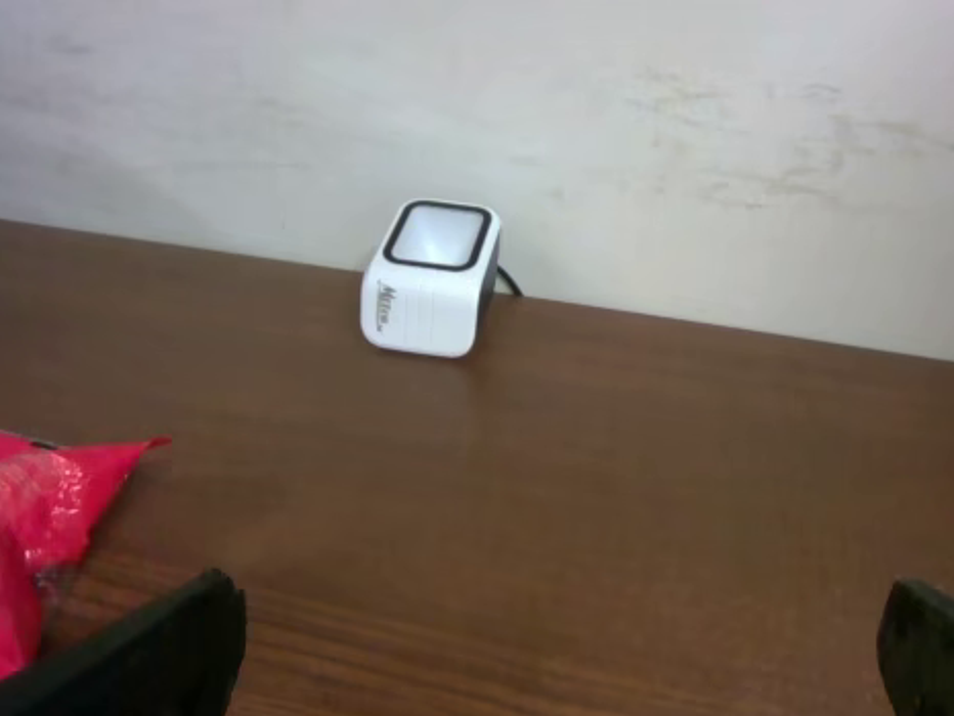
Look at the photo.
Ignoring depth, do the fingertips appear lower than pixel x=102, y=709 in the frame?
No.
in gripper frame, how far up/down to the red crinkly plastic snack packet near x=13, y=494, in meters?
Go 0.096 meters down.
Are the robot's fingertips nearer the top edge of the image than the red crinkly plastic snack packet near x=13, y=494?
No.
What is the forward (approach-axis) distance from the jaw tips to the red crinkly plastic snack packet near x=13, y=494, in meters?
Around 0.160 meters to go.
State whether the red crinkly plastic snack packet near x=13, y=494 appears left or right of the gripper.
Easy: left.
